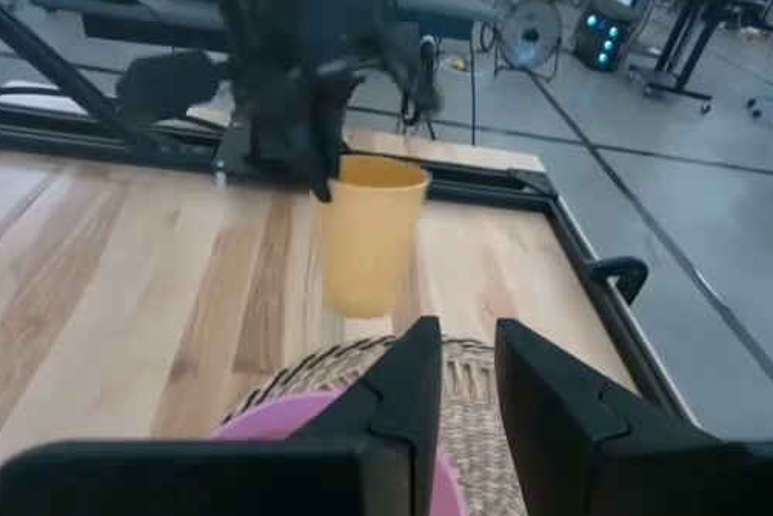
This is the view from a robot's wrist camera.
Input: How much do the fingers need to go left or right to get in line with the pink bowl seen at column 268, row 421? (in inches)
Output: My estimate is 3.8 in to the left.
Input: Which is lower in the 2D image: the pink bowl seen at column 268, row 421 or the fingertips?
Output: In the 2D image, the pink bowl seen at column 268, row 421 appears lower than the fingertips.
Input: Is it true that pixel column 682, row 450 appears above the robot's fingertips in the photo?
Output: No.
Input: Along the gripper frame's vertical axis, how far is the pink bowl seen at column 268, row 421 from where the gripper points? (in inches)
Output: Move the gripper 5.1 in down.
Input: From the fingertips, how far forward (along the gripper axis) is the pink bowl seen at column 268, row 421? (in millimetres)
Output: 131 mm or so.
